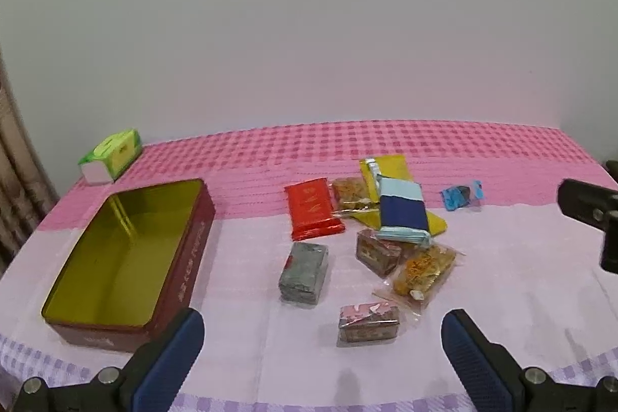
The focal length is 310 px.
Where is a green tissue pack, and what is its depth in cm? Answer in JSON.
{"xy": [111, 154], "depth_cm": 52.0}
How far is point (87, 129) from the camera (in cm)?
63.2
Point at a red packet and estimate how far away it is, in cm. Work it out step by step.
Position in the image: (313, 207)
Endpoints: (289, 213), (333, 205)
Apparent size = √((333 − 289)² + (213 − 205)²) = 45 px
Actual size ≈ 5.6 cm
Depth = focal length × actual size ÷ apparent size = 310 × 5.6 ÷ 45 = 38.6 cm
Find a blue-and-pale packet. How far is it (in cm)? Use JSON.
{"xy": [399, 212], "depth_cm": 32.6}
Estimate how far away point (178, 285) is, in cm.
28.4
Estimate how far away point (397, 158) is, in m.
0.453
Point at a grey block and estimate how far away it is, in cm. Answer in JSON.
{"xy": [305, 278], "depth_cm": 28.5}
